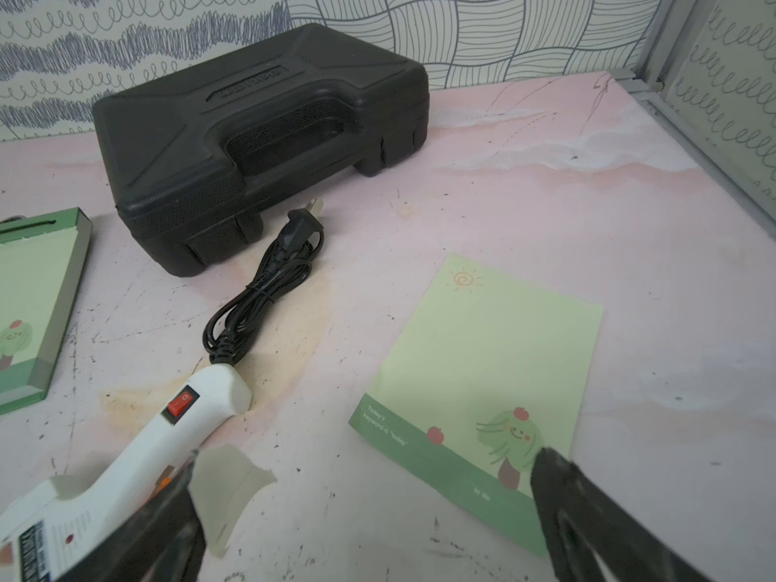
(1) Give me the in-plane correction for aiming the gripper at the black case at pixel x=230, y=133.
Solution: Translate 0.10 metres left and 0.07 metres up.
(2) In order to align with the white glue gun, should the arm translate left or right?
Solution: Going by the photo, left.
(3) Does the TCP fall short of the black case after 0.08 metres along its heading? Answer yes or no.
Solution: yes
